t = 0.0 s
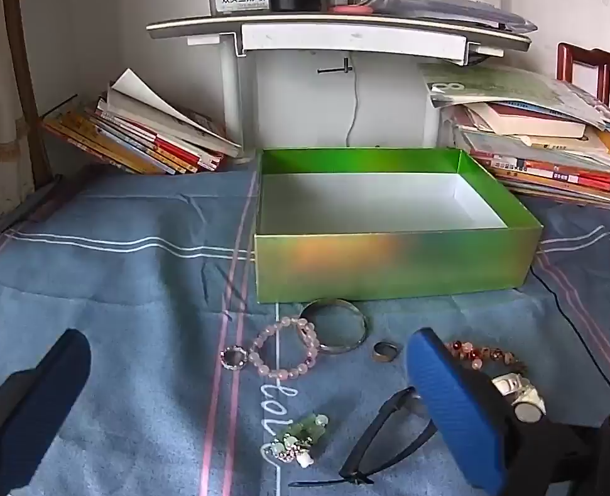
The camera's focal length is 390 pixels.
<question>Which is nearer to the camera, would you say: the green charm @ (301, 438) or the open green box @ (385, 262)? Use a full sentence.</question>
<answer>In the depth comparison of the green charm @ (301, 438) and the open green box @ (385, 262), the closer one is the green charm.</answer>
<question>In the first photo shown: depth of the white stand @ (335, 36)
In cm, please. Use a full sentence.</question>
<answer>The z-distance from the camera to the white stand @ (335, 36) is 35.4 cm.</answer>
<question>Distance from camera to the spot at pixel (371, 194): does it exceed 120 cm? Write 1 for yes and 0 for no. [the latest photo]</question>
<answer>0</answer>
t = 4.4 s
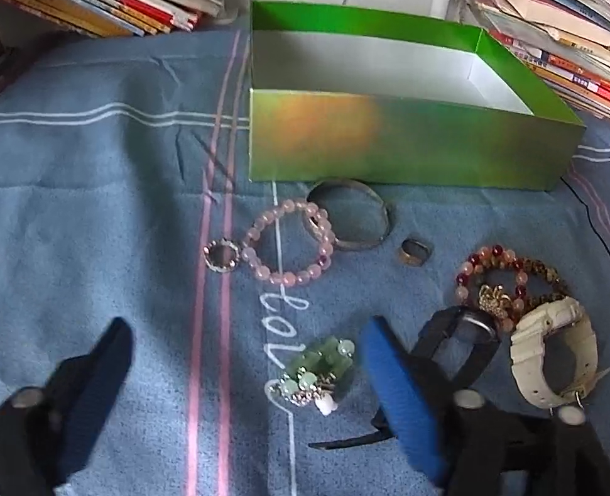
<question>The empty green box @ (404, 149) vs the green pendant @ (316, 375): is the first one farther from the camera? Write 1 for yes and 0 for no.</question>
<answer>1</answer>
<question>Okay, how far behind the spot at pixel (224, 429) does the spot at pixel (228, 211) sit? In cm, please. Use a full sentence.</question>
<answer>In this image, the spot at pixel (228, 211) is behind the spot at pixel (224, 429) by roughly 8.6 cm.</answer>
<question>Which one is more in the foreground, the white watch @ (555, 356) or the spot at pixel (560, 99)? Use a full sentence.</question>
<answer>In the comparison between the white watch @ (555, 356) and the spot at pixel (560, 99), the closer to the camera is the white watch @ (555, 356).</answer>
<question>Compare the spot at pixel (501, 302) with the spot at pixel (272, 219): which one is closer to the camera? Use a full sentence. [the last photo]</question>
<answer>Depth-wise, of the spot at pixel (501, 302) and the spot at pixel (272, 219), the nearer is the spot at pixel (501, 302).</answer>
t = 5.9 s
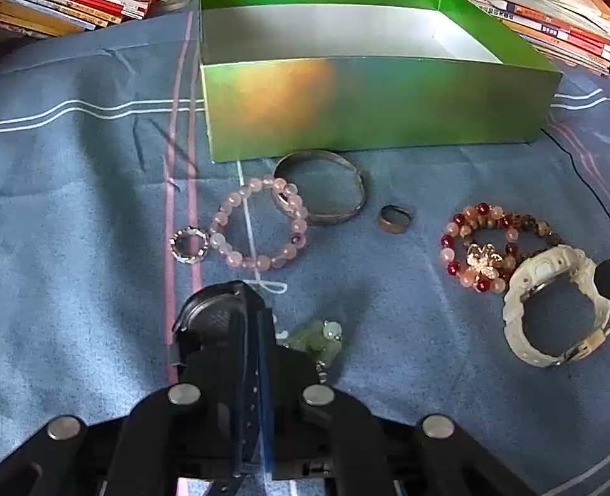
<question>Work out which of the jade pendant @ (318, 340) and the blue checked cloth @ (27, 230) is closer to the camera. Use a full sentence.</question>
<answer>Of the blue checked cloth @ (27, 230) and the jade pendant @ (318, 340), the one nearer the lens is the jade pendant.</answer>
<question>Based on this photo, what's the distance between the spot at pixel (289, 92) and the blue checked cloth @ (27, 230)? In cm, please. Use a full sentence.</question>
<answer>The segment joining the spot at pixel (289, 92) and the blue checked cloth @ (27, 230) has a length of 18.6 cm.</answer>
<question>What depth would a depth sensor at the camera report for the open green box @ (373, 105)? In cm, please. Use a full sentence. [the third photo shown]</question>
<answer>The open green box @ (373, 105) has a depth from the camera of 23.0 cm.</answer>
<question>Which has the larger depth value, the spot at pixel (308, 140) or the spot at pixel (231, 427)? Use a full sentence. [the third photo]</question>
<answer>Given the spot at pixel (308, 140) and the spot at pixel (231, 427), the farther one from the lens is the spot at pixel (308, 140).</answer>
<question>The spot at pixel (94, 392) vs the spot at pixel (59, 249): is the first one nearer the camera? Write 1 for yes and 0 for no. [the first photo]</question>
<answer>1</answer>
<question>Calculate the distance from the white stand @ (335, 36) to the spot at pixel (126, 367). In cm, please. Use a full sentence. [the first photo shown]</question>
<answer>From the white stand @ (335, 36) to the spot at pixel (126, 367) it is 36.7 cm.</answer>
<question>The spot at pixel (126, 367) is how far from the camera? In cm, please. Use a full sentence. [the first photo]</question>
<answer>The camera is separated from the spot at pixel (126, 367) by 27.3 cm.</answer>
